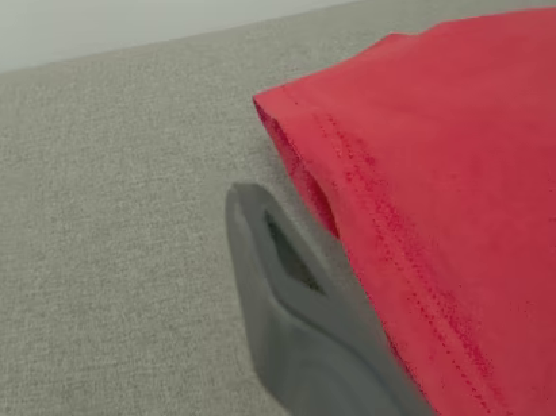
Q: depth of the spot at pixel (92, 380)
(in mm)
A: 221
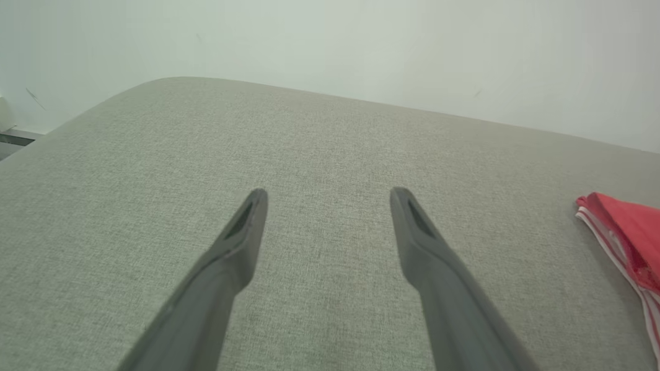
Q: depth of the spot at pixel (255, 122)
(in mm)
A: 357
